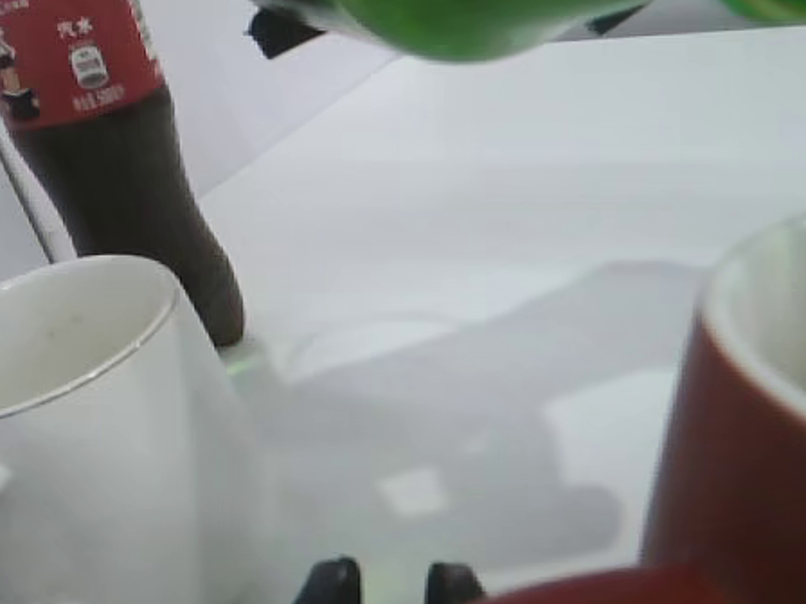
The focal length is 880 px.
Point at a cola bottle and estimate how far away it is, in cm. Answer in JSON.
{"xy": [69, 63], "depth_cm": 30.7}
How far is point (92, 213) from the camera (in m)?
0.337
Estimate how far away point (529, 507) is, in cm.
26.2
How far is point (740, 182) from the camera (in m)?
0.410
